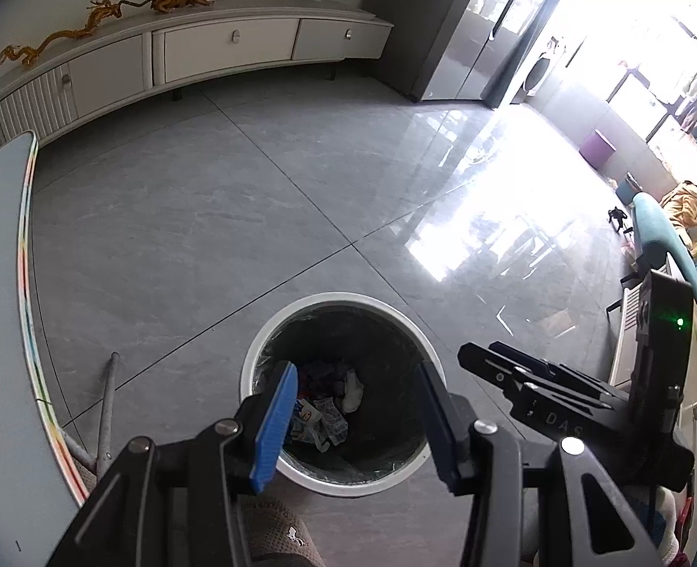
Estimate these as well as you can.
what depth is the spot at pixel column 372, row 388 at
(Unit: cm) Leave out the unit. 48.1
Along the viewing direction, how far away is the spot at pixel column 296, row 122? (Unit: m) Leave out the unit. 1.036
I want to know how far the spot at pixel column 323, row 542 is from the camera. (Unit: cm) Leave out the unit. 41.6
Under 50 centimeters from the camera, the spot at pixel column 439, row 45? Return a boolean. false
